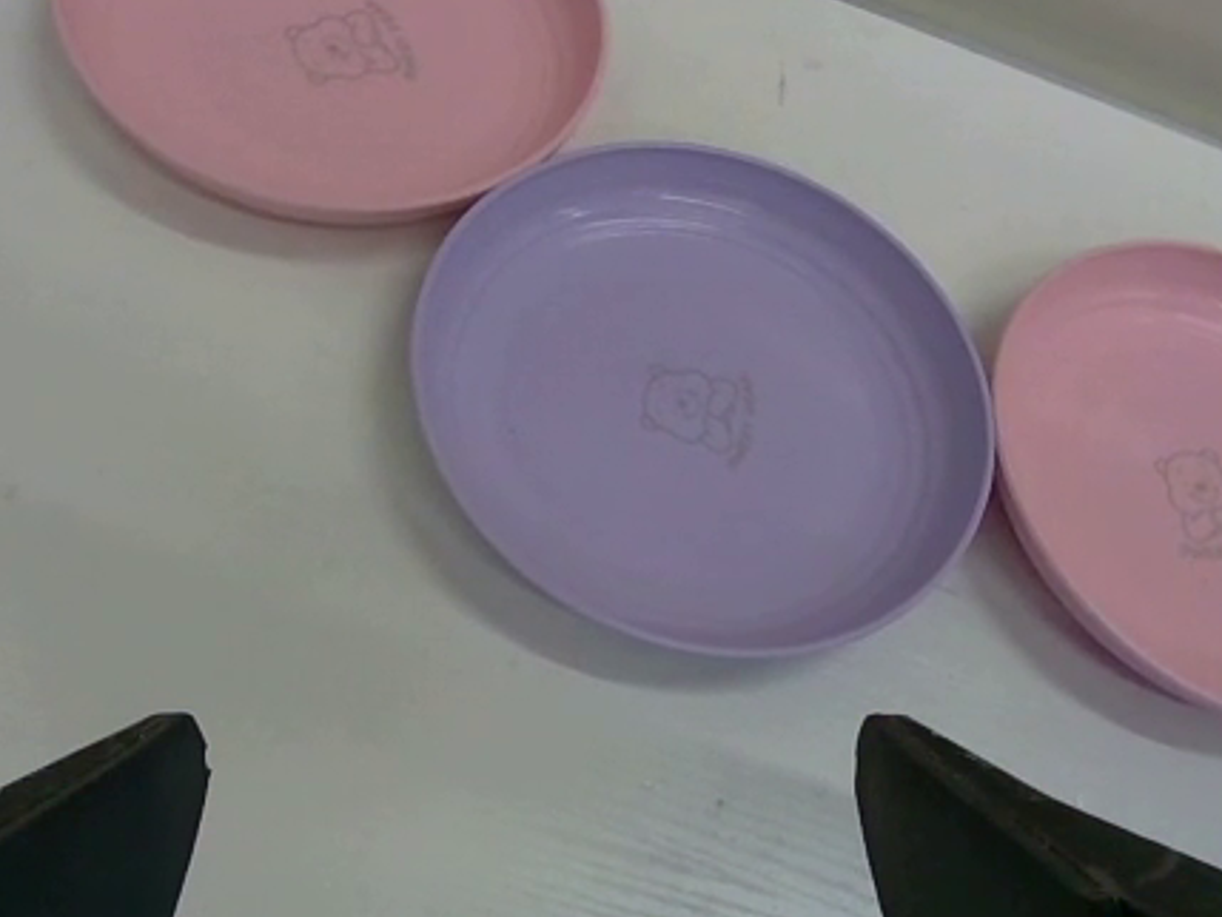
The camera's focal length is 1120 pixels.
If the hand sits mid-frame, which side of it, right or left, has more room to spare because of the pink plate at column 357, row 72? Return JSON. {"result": "right"}
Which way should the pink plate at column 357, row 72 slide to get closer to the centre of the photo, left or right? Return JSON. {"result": "right"}
